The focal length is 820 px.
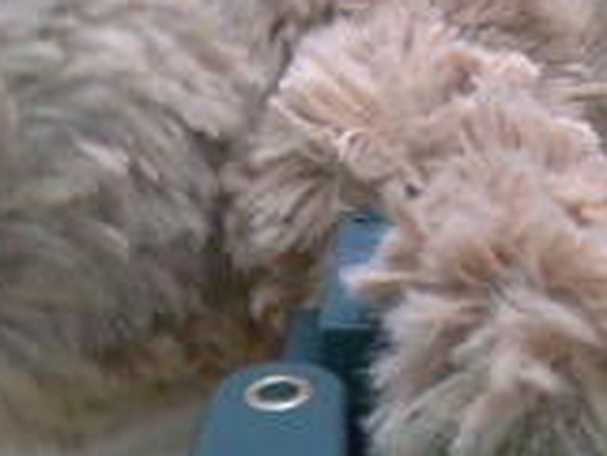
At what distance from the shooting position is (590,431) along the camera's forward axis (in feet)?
0.21

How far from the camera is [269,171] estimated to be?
0.353ft

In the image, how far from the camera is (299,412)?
0.234 ft

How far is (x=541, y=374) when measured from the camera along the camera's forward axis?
0.217ft

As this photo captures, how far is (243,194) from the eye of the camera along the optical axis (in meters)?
0.11
